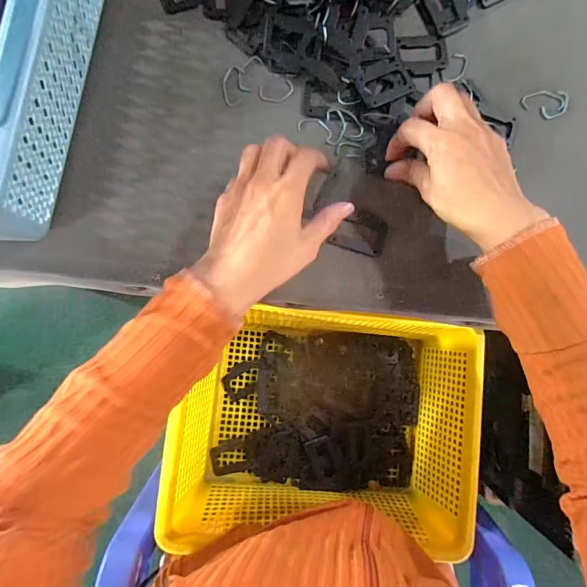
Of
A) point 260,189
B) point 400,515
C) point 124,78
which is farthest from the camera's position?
point 400,515

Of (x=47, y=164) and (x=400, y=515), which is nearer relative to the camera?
(x=47, y=164)

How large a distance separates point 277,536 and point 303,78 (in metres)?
0.378

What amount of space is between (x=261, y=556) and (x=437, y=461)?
0.852 ft

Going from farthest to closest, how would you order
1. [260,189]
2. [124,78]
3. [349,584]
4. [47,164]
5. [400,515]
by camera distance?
[400,515] → [124,78] → [47,164] → [260,189] → [349,584]

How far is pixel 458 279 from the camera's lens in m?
0.333

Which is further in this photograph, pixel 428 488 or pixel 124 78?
pixel 428 488

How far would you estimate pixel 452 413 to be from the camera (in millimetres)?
399

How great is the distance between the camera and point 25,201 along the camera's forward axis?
0.938 ft

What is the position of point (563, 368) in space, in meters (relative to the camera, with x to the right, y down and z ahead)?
(0.186, 0.052, 0.247)

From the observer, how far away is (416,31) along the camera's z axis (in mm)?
352

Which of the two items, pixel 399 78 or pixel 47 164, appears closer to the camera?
pixel 47 164

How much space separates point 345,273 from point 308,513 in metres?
0.208

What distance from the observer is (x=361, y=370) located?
45.6 cm

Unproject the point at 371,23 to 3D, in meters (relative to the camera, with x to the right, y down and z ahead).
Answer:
(0.070, -0.241, 0.334)

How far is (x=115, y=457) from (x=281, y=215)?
19.8cm

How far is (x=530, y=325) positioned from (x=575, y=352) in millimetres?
31

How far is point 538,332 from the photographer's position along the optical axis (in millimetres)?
252

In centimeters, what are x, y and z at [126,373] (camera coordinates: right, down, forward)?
(-10.5, 5.1, 24.1)

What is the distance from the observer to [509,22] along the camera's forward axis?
0.352 m

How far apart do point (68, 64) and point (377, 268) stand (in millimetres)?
300

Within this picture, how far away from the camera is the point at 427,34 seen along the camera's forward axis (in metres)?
0.352

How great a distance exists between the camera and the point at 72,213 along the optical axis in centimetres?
33.3
